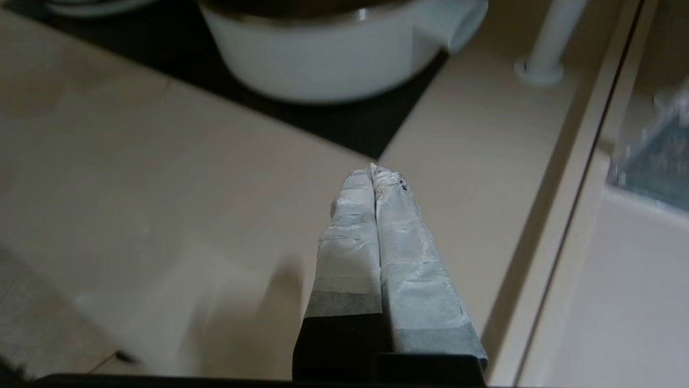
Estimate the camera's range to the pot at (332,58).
Approx. 35.1 cm.
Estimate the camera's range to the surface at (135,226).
Approx. 35.4 cm.
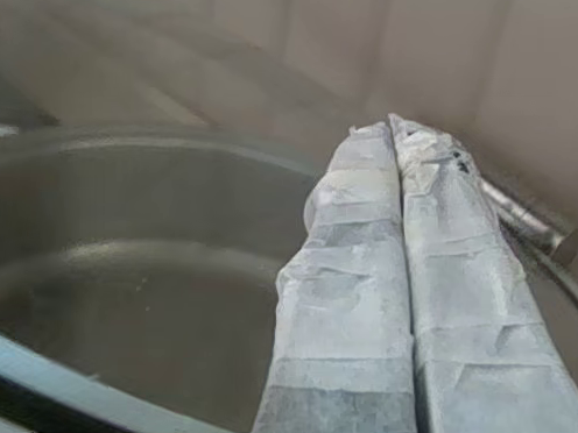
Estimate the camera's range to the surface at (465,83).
Approx. 40.5 cm.
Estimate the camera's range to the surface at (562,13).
Approx. 34.7 cm.
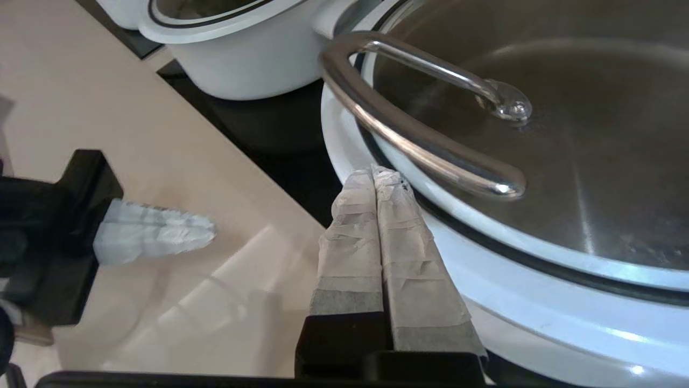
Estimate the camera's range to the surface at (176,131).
Approx. 50.0 cm.
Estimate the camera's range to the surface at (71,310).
Approx. 20.8 cm.
